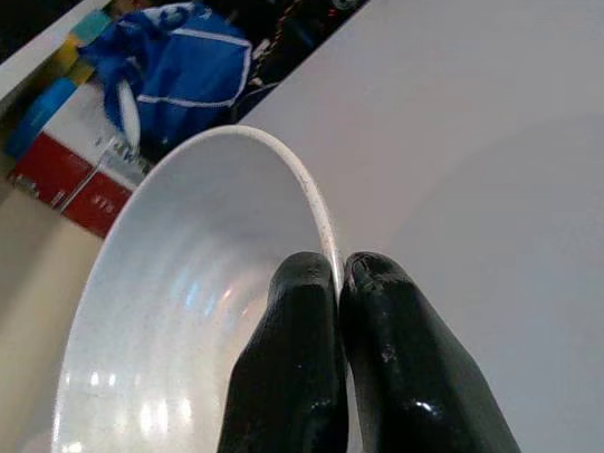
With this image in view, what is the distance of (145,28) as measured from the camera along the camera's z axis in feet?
2.663

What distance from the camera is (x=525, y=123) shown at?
0.805ft

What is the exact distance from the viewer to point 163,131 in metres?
0.841

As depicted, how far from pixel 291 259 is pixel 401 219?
19.0 centimetres

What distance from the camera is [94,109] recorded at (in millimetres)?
903

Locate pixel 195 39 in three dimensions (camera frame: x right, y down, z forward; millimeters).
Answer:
(-186, -329, 801)

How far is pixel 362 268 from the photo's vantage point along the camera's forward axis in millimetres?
88

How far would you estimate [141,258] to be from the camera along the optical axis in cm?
20.8

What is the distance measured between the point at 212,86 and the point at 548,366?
2.457ft

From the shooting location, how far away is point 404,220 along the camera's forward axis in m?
0.272

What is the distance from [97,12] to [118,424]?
980mm

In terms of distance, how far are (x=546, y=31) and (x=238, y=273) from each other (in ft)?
0.774

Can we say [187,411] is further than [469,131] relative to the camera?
No

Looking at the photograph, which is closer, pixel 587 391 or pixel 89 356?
pixel 587 391

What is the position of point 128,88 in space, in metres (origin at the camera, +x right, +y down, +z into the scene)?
(-0.316, -0.252, 0.830)

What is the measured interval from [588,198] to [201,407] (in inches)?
7.49

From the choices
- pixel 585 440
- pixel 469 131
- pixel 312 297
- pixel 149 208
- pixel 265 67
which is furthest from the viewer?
pixel 265 67

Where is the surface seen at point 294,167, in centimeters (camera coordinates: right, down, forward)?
(-0.2, -1.6, 12.2)

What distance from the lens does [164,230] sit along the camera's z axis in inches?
8.05

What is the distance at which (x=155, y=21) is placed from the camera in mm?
827

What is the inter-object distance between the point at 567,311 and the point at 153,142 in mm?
804

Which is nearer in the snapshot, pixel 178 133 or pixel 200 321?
pixel 200 321

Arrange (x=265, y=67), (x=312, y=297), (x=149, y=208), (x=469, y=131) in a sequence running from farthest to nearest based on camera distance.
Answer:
(x=265, y=67)
(x=469, y=131)
(x=149, y=208)
(x=312, y=297)
